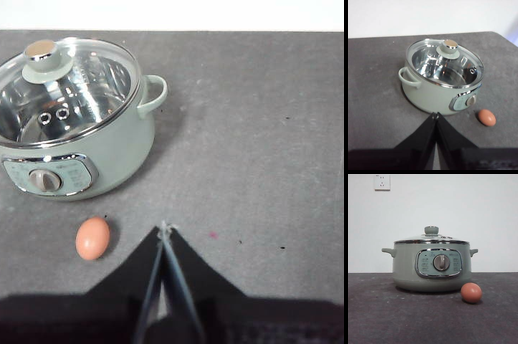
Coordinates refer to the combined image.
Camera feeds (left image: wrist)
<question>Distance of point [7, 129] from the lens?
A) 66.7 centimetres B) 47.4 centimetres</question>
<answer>B</answer>
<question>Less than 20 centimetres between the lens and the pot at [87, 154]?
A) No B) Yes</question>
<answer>A</answer>
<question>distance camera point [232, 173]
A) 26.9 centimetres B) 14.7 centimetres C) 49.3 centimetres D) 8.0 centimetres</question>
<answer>C</answer>
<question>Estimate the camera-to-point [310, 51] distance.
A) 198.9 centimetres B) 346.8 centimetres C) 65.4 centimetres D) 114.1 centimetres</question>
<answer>C</answer>
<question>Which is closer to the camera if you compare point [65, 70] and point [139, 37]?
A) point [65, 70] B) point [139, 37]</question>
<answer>A</answer>
